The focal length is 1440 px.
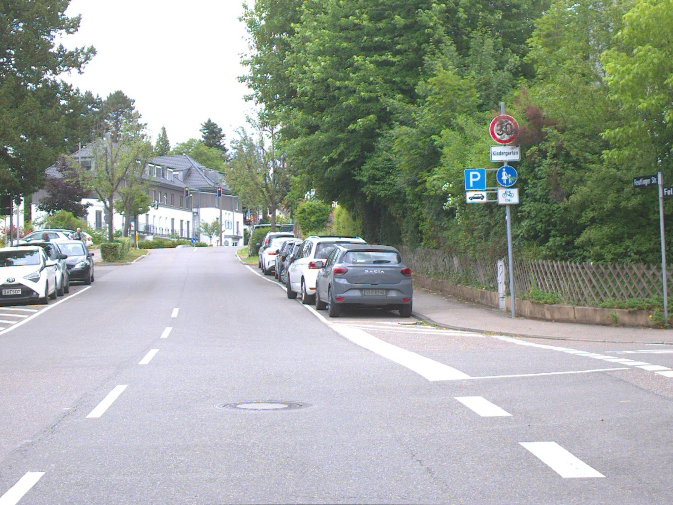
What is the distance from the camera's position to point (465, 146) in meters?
32.6

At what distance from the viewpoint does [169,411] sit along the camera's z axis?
41.4 feet

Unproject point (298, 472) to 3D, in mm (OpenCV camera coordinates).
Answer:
(-244, 1390, 9152)

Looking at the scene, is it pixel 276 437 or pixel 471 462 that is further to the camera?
pixel 276 437

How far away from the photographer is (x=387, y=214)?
173 feet

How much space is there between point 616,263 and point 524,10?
1772 cm

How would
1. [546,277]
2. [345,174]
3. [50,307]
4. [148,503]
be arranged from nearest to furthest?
[148,503]
[546,277]
[50,307]
[345,174]

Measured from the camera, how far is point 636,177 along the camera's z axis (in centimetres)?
2689

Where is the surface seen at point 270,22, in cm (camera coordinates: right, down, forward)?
(-236, -820, 5162)

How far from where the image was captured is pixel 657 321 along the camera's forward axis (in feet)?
82.9

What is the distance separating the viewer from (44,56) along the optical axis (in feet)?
137

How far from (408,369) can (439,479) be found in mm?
7693

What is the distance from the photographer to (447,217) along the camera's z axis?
3795 centimetres

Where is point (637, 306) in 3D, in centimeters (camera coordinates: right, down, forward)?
(533, 95, 2561)

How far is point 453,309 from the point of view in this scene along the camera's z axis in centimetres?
3174

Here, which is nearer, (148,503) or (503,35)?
(148,503)

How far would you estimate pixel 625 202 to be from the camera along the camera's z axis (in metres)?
26.9

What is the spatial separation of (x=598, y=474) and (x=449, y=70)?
29781mm

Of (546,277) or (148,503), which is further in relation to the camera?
(546,277)

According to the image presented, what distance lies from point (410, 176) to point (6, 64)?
1338 cm

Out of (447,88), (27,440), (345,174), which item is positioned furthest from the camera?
(345,174)

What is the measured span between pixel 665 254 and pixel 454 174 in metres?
7.23

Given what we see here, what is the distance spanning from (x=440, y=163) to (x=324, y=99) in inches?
492
